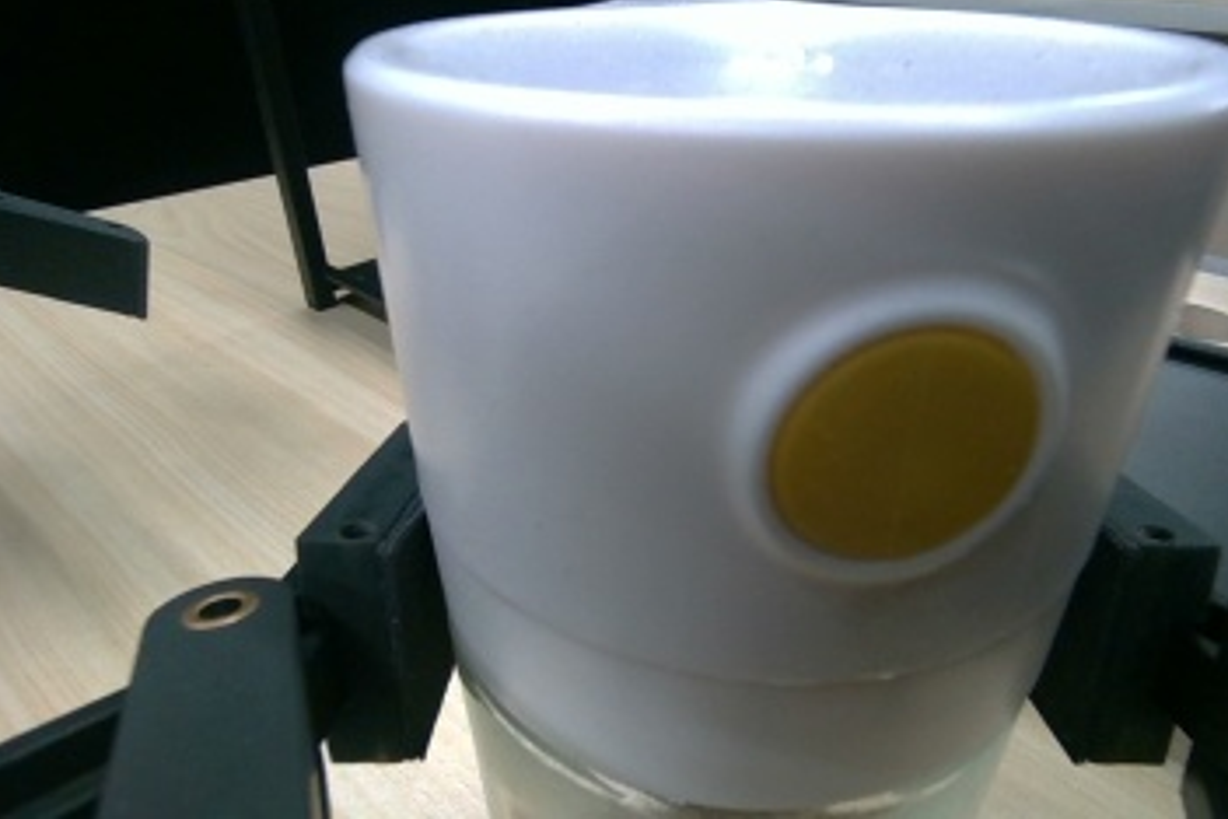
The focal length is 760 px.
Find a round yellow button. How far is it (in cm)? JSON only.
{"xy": [904, 439], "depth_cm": 4.3}
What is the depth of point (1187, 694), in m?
0.069
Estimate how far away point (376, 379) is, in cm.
29.5
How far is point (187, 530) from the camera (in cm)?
21.8
